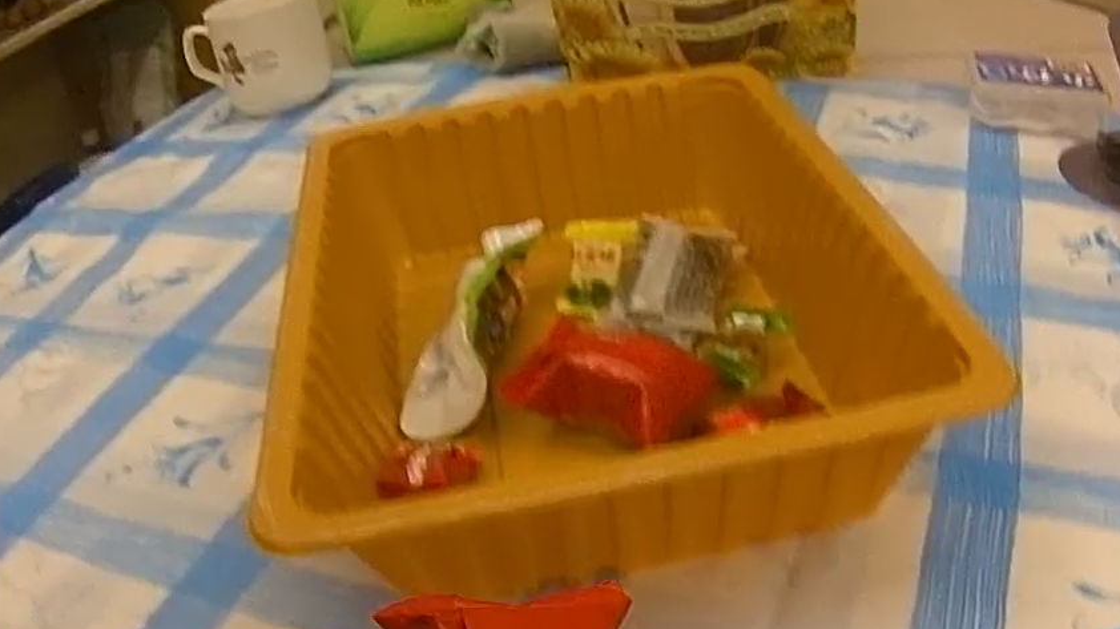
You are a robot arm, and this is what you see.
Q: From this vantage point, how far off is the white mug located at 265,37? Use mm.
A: Roughly 640 mm.
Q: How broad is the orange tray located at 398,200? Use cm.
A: That'd be about 21.5 cm.
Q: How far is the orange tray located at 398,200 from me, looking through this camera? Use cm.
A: It's 46.1 cm away.
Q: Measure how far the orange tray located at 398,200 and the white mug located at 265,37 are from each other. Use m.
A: About 0.278 m, straight-line.
